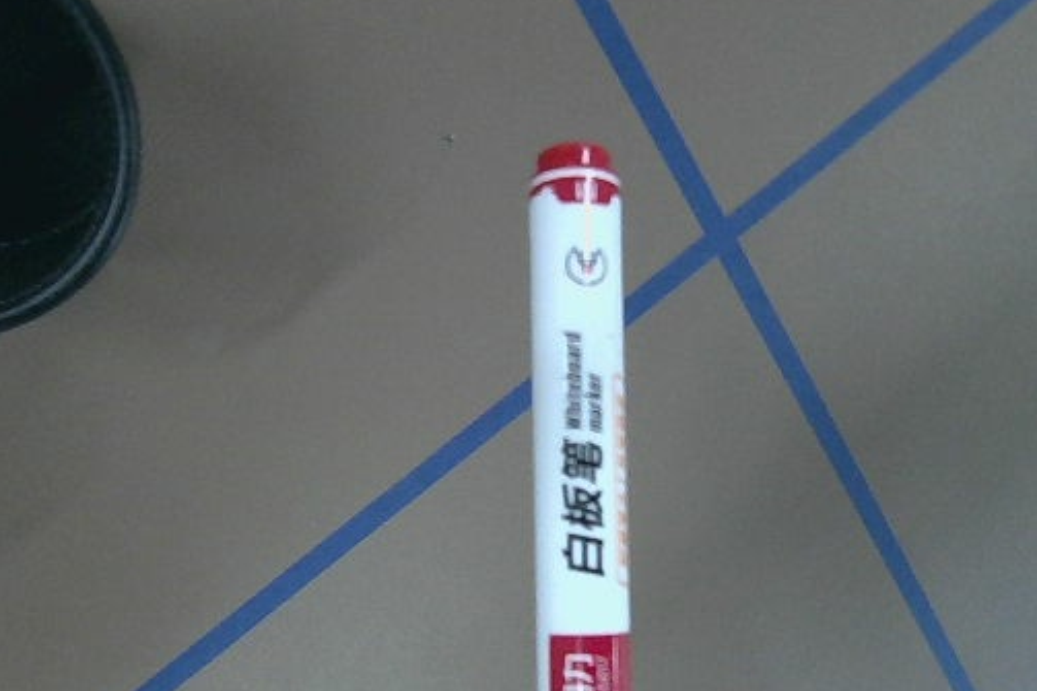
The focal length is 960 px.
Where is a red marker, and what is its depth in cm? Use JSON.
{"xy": [582, 520], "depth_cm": 14.2}
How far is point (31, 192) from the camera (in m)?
0.298
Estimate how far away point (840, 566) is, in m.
0.464
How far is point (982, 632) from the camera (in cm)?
51.4
